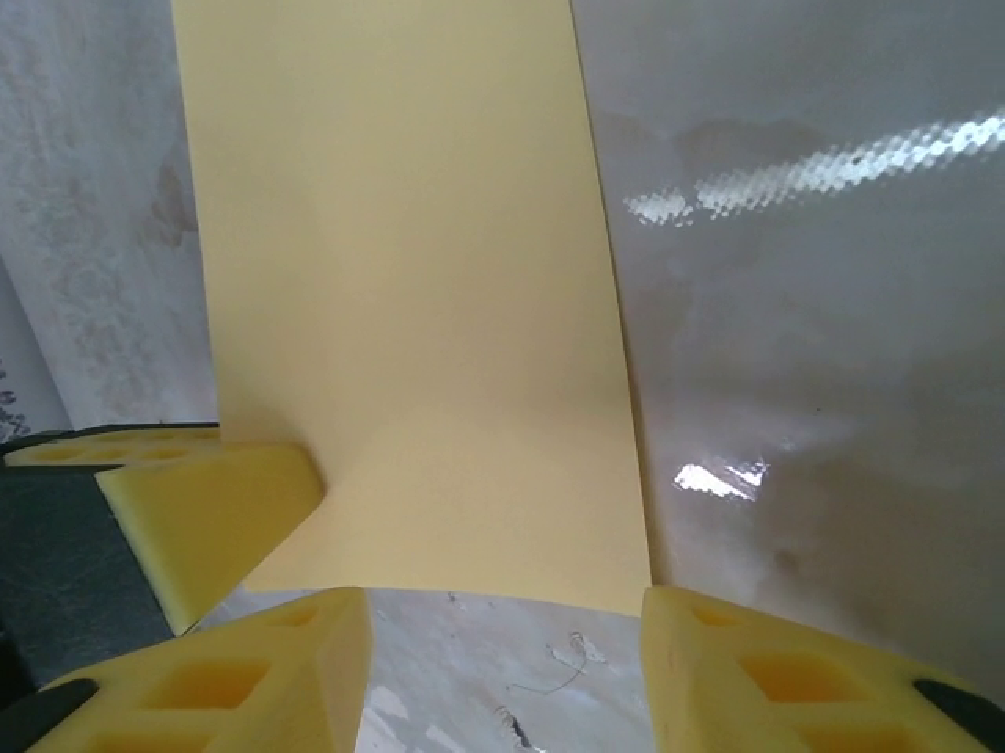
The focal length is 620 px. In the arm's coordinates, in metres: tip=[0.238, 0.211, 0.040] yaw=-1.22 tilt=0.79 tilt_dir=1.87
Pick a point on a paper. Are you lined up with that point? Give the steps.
Paper: pixel (410, 275)
Where the gripper would land if lowered straight down: (632, 522)
Gap right in the image ≈ -0.055 m
Gap up in the image ≈ 0.038 m
Image right, in the arm's axes = (cos(yaw), sin(yaw)) = (cos(-1.22), sin(-1.22)) = (0.344, -0.939)
Image up, in the arm's axes = (-sin(yaw), cos(yaw)) = (0.939, 0.344)
Move = gap right × image right + gap up × image up = -0.055 × (0.344, -0.939) + 0.038 × (0.939, 0.344) = (0.017, 0.065) m
Target = tip + move = (0.238, 0.211) + (0.017, 0.065) = (0.255, 0.276) m
Distance to move = √(0.017² + 0.065²) = 0.067 m
Lined up (within 0.02 m)? 0.067 ≥ 0.02, so no
